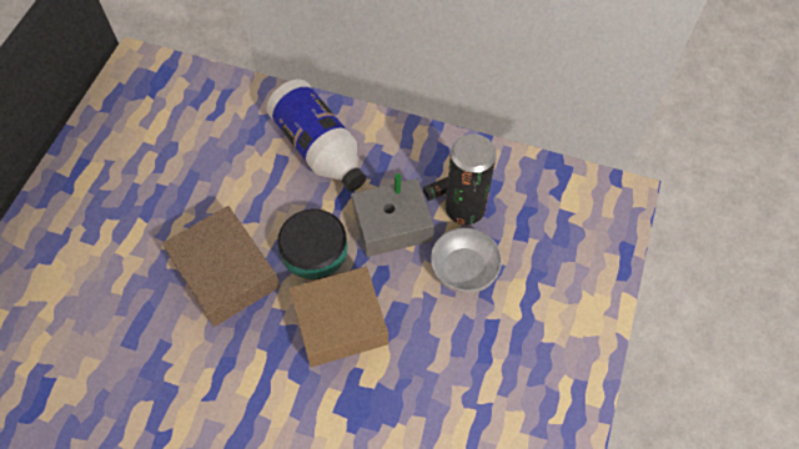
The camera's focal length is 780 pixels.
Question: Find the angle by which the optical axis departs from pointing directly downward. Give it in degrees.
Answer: 29

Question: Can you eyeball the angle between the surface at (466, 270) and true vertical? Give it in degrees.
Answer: 90

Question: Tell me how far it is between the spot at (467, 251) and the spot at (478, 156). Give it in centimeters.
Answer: 14.2

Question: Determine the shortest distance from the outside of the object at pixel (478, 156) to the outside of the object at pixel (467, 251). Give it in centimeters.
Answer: 1.6

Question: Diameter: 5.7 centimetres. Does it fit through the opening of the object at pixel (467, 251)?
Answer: yes

